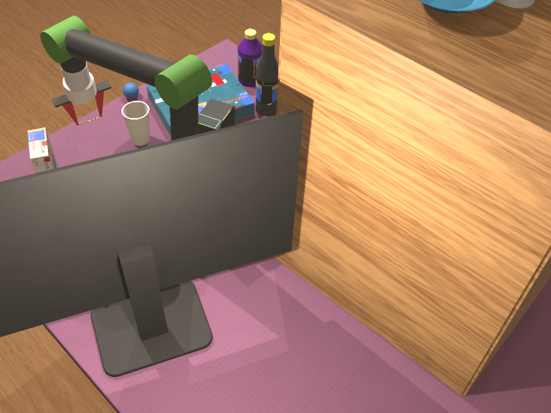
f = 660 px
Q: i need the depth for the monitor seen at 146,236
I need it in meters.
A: 1.12
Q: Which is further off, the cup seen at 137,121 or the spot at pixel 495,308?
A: cup seen at 137,121
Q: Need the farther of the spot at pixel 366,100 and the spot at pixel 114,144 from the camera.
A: spot at pixel 114,144
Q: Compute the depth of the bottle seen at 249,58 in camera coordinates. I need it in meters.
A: 1.75
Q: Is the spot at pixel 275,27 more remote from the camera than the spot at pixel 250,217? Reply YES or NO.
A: YES.
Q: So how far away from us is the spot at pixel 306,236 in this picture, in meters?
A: 1.32
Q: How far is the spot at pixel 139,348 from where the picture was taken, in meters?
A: 1.30
